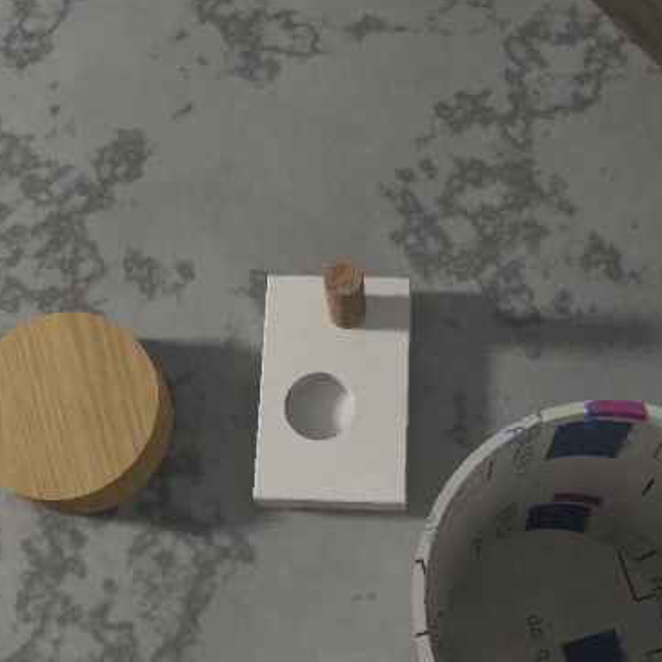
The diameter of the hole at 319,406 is 20 millimetres.
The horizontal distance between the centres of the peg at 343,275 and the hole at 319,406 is 30 millimetres.
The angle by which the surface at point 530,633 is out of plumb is 90°.
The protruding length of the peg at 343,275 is 29 millimetres.
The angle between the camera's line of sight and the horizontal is 71°.
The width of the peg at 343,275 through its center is 11 millimetres.
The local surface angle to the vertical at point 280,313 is 90°.
